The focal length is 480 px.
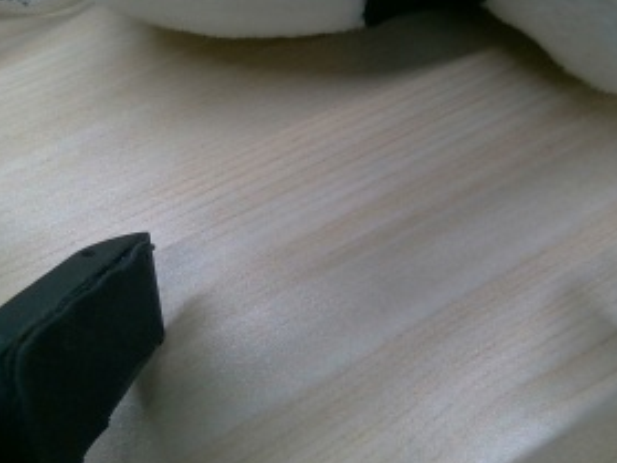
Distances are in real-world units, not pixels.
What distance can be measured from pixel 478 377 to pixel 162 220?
7.6 centimetres

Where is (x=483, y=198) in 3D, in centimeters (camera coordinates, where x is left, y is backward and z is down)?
(-4.1, -10.9, -0.8)

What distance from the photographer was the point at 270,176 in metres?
0.12

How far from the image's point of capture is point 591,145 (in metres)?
0.11

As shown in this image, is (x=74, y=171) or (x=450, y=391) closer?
(x=450, y=391)

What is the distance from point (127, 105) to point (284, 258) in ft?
0.20

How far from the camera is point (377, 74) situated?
0.417 ft

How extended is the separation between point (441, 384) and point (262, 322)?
0.125ft

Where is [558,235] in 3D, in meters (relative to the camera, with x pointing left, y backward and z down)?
(-0.056, -0.103, 0.001)

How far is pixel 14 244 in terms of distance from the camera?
0.369 ft

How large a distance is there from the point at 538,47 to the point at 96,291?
125 millimetres

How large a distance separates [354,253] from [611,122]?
7.5 centimetres

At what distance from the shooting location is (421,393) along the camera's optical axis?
0.301 ft

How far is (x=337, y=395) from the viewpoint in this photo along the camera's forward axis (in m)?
0.09

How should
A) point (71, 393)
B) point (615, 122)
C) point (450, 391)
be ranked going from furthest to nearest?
point (615, 122) > point (450, 391) > point (71, 393)

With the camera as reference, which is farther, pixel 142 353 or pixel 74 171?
pixel 74 171

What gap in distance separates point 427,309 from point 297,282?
0.03 metres

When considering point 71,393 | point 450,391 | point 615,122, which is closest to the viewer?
point 71,393

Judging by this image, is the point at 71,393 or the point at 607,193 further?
the point at 607,193

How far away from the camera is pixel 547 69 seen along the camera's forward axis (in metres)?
0.12

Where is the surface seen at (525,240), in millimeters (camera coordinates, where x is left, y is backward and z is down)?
(-49, -104, 2)

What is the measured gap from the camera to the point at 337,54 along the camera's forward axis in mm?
131

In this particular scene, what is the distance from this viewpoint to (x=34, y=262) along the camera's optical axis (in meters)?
0.11
